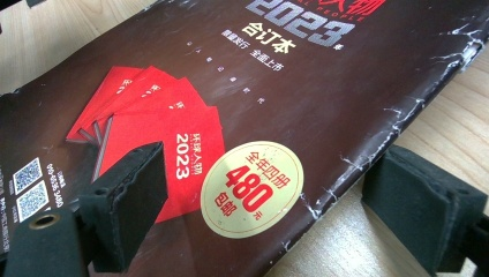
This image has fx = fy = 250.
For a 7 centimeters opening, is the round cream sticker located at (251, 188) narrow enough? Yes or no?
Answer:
Yes.
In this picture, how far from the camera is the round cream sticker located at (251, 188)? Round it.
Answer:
~11 centimeters.
